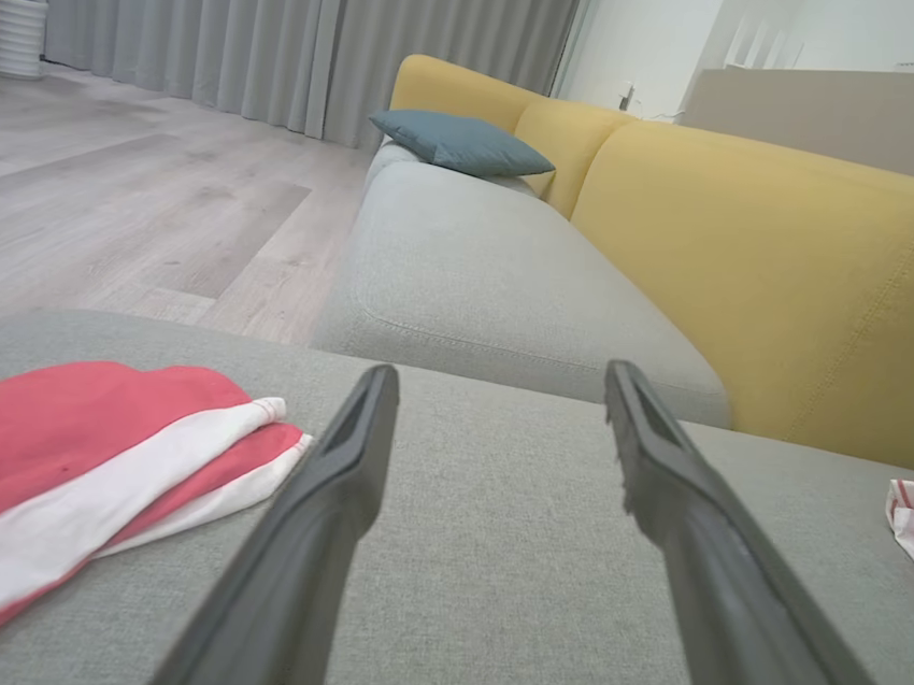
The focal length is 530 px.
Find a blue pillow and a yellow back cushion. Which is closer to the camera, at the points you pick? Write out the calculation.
Blue pillow: pixel (461, 145), depth ≈ 161.7 cm
Yellow back cushion: pixel (848, 282), depth ≈ 65.1 cm
Comparison: 65.1 < 161.7
Closer to the camera: yellow back cushion
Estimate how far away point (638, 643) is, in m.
0.25
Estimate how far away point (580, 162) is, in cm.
169.0
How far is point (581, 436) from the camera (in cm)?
41.6
